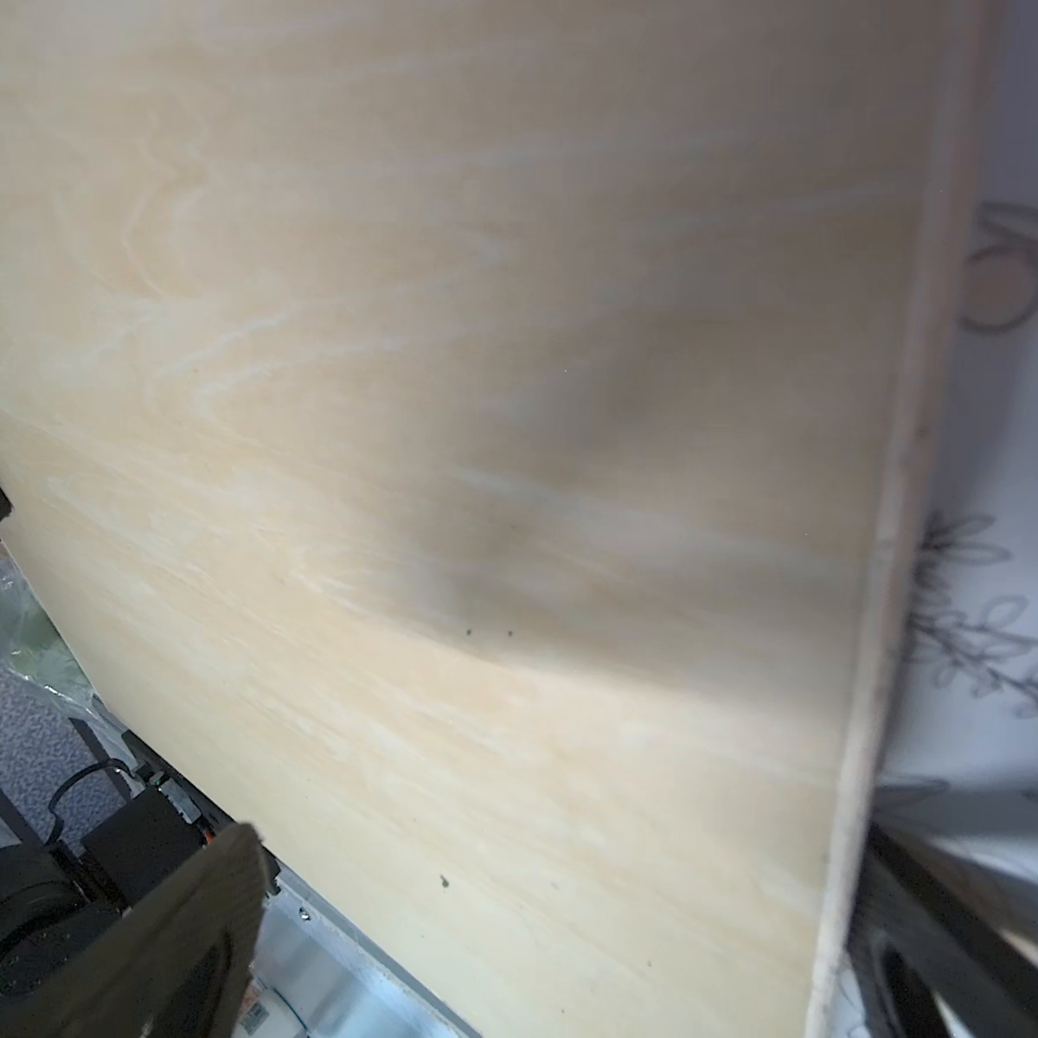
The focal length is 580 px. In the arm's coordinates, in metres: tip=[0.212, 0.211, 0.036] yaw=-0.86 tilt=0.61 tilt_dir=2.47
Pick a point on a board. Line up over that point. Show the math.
Board: pixel (417, 326)
Where the gripper would land: (598, 776)
Gap right in the picture ~ -0.030 m
Gap up in the picture ~ 0.073 m
Picture right, in the arm's axes = (cos(yaw), sin(yaw)) = (cos(-0.86), sin(-0.86)) = (0.652, -0.758)
Picture up, in the arm's axes = (-sin(yaw), cos(yaw)) = (0.758, 0.652)
Move = gap right * picture right + gap up * picture up = -0.030 * (0.652, -0.758) + 0.073 * (0.758, 0.652) = (0.036, 0.070) m
Goal = tip + move = (0.212, 0.211) + (0.036, 0.070) = (0.248, 0.281) m
Distance to move = sqrt(0.036**2 + 0.070**2) = 0.079 m
Lined up to begin with (within 0.02 m)? 0.079 >= 0.02, so no
